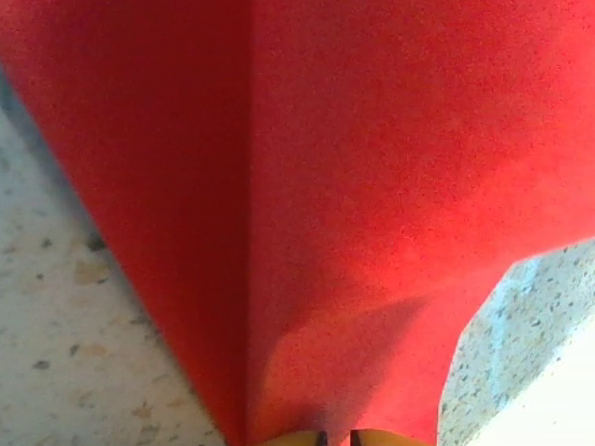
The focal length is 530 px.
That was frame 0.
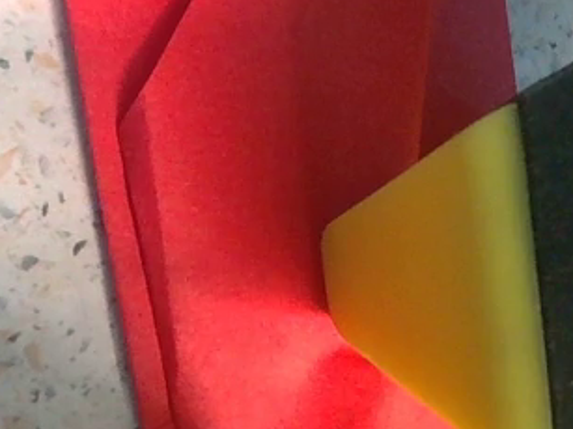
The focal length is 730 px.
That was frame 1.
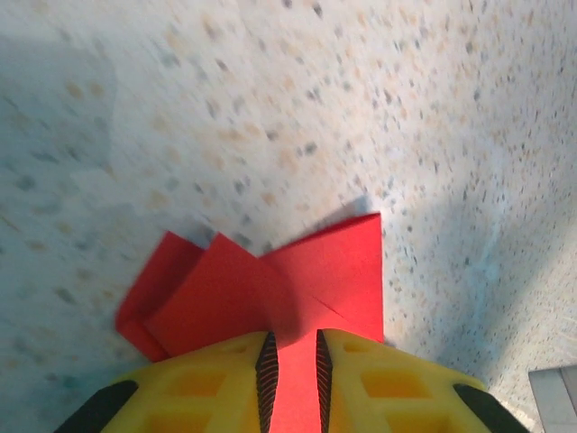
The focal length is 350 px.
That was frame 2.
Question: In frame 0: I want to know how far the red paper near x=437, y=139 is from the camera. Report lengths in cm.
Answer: 8.0

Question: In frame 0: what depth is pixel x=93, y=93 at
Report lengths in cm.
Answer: 5.0

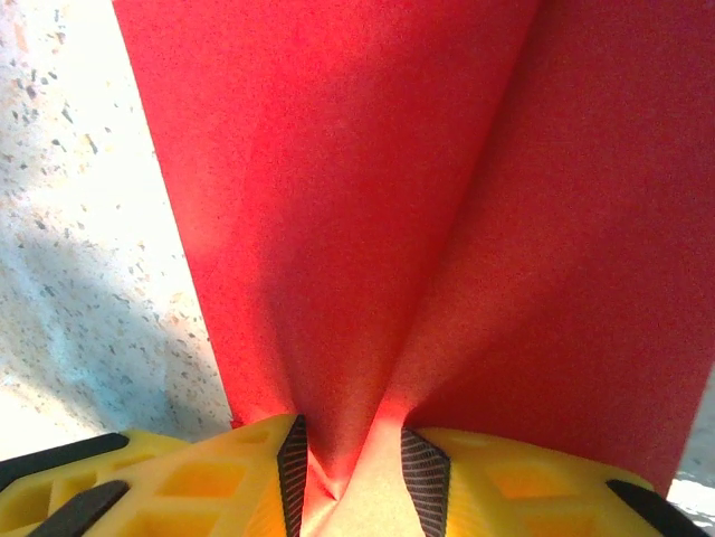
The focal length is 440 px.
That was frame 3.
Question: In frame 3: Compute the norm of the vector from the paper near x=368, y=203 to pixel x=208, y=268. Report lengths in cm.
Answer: 4.4

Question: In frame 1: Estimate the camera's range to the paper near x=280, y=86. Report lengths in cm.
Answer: 10.1

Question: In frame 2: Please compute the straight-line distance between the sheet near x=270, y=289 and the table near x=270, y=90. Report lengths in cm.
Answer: 4.7

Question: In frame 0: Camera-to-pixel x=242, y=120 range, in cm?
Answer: 6.0

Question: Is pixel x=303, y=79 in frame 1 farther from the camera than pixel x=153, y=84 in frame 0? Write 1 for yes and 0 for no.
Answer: 1

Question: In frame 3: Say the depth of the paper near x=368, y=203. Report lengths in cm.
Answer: 6.9

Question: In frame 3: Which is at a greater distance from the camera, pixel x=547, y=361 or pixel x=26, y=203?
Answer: pixel x=26, y=203

